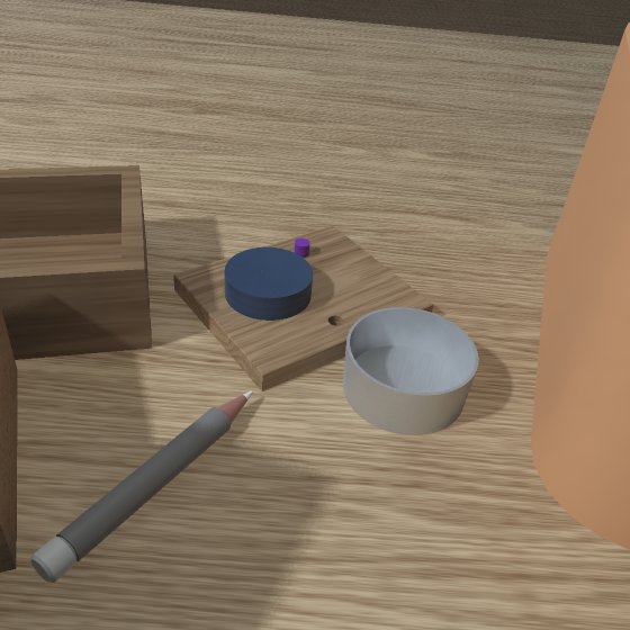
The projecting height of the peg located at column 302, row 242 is 0.7 cm.
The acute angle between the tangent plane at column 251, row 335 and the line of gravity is 90°.
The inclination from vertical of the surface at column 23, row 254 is 90°.
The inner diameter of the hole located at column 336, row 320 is 0.7 cm.
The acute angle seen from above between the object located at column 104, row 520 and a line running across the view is 54°.
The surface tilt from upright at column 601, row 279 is 1°.
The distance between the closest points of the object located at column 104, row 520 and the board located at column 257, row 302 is 0.7 cm.
